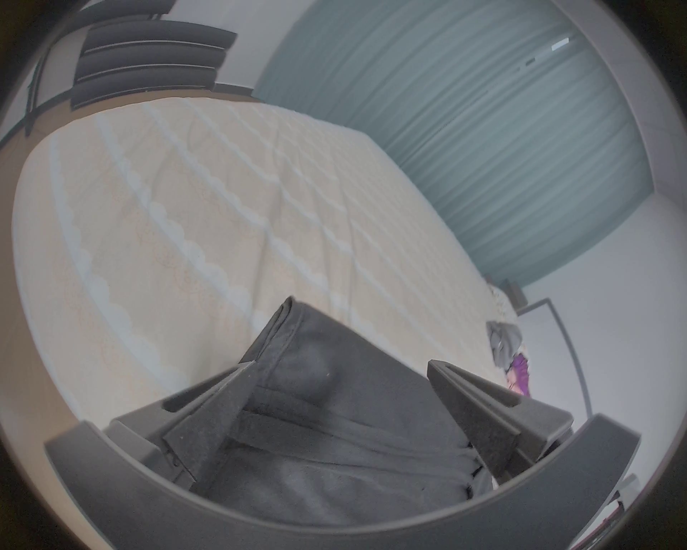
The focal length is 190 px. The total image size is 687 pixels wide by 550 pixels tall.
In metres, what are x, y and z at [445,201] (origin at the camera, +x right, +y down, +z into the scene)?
(0.845, -0.616, 1.352)

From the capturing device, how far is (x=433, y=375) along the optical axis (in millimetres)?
82

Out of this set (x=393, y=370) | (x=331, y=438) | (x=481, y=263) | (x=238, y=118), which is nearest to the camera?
(x=331, y=438)

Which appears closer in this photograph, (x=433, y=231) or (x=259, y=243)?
(x=259, y=243)

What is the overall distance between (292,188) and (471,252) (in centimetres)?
178.8

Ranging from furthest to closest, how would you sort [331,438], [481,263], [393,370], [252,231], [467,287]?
[481,263] > [467,287] > [393,370] > [252,231] > [331,438]

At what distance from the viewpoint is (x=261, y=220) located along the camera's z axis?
0.188m

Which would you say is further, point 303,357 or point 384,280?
point 384,280

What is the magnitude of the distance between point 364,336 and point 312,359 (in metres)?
0.084

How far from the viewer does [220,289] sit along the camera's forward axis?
0.429 feet

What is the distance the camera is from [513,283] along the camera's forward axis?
147.0cm

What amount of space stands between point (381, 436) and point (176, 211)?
0.281m

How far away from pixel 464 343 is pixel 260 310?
471 millimetres

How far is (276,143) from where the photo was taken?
285 millimetres

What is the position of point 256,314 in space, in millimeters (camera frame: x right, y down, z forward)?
(-71, 31, 142)

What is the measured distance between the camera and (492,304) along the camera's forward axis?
100.5 centimetres

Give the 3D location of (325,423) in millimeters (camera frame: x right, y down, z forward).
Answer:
(-13, 110, 116)

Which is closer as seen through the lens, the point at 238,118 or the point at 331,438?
the point at 331,438

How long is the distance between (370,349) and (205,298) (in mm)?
164

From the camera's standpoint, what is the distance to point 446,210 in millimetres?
1392

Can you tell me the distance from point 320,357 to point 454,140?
1.645 m

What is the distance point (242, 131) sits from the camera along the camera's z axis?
0.780ft

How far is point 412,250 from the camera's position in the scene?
43.5 cm
